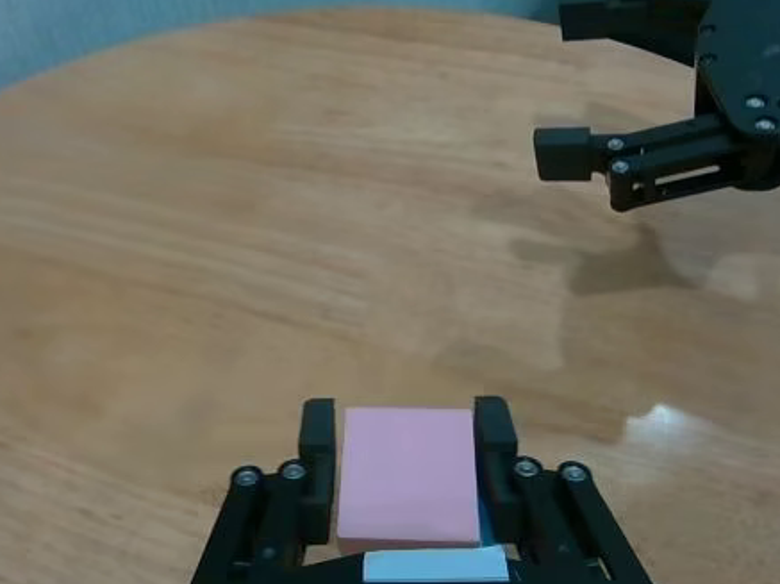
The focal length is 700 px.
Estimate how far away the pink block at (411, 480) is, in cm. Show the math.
Real size: about 2.7 cm
Edges: (340, 480), (475, 480)
Apparent size = 475 - 340 = 135 px
Distance = focal length * real size / apparent size = 700 * 2.7 / 135 = 14.0 cm
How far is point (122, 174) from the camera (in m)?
0.347
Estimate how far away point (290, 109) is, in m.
0.370
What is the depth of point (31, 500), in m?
0.245
